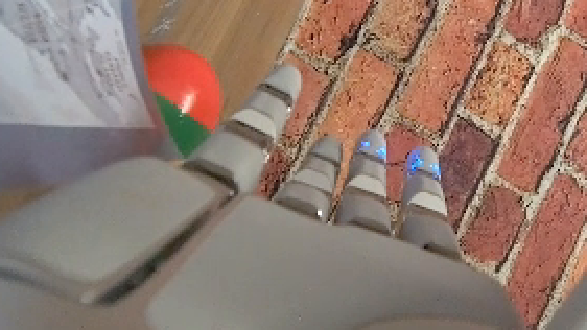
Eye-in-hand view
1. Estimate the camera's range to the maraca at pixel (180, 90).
24.2 cm
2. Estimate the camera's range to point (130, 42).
19.8 cm
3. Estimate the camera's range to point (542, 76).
50.0 cm
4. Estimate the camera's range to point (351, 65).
53.1 cm
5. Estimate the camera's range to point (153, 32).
28.3 cm
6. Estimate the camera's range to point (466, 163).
51.5 cm
